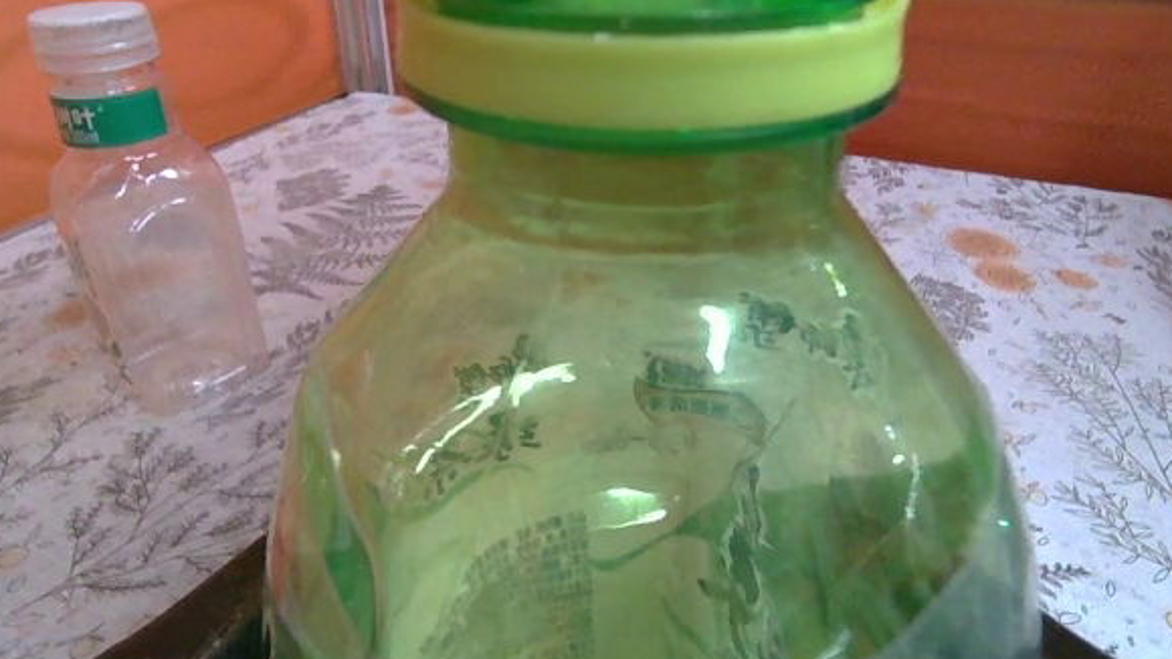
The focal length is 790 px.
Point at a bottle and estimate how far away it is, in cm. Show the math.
Pixel: (146, 221)
Endpoints: (75, 4), (206, 397)
Size in pixels = sqrt((206 - 75)**2 + (397 - 4)**2) = 414 px
True size ~ 16.4 cm
Depth = focal length * true size / size in pixels = 790 * 16.4 / 414 = 31.3 cm
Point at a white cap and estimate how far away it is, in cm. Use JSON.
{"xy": [106, 35], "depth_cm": 27.7}
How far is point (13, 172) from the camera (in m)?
0.53
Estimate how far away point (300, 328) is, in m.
0.39
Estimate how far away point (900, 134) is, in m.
0.62
